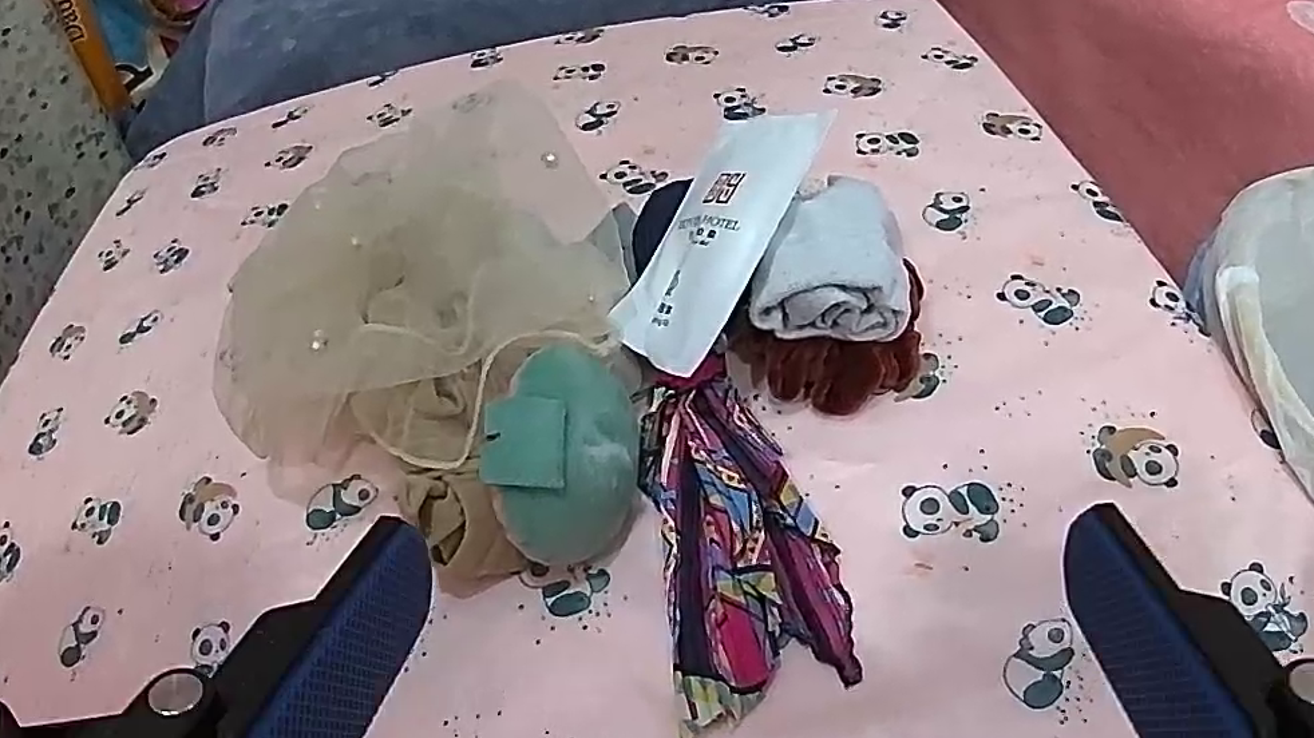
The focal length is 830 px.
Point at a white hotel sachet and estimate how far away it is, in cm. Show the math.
Position in the image: (727, 242)
Opposite edges: (644, 358), (791, 114)
Span in the image = sqrt((791 - 644)**2 + (358 - 114)**2) = 285 px
Actual span ~ 10.9 cm
Distance from the camera = focal length * actual span / span in the image = 830 * 10.9 / 285 = 31.7 cm
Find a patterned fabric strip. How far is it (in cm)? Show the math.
Position in the image: (747, 550)
Opposite edges: (666, 555), (823, 531)
Span in the image = sqrt((823 - 666)**2 + (555 - 531)**2) = 159 px
Actual span ~ 5.3 cm
Distance from the camera = focal length * actual span / span in the image = 830 * 5.3 / 159 = 27.7 cm
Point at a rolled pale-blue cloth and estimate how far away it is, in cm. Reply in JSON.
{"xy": [834, 269], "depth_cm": 28.2}
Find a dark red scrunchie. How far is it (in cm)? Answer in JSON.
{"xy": [847, 369], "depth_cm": 30.6}
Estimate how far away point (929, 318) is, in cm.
34.3
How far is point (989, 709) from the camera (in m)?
0.220
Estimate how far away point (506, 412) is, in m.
0.252
